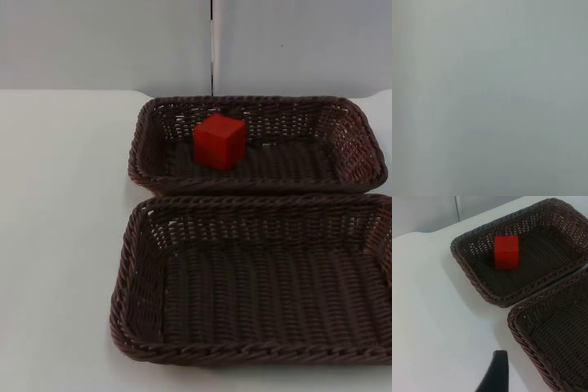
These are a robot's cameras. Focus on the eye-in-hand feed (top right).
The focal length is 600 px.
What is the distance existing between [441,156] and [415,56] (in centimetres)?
2.2

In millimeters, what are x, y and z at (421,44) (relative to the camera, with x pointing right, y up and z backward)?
(-15, 11, -134)

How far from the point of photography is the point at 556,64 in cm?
12.9

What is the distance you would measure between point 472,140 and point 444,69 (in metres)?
0.016

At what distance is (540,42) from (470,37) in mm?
15

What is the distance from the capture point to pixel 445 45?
0.436ft

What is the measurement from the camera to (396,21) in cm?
13.5

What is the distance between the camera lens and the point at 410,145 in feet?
0.432

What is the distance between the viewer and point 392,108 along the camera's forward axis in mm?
133

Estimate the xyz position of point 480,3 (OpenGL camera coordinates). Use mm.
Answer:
(-2, 20, -133)

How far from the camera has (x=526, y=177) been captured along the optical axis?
0.416 ft

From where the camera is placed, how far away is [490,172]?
5.05 inches

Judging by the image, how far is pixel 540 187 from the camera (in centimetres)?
12.6

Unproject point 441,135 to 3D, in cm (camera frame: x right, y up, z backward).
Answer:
(-1.0, -0.8, -13.1)

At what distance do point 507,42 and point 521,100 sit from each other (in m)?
0.013

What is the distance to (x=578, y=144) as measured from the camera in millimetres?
126
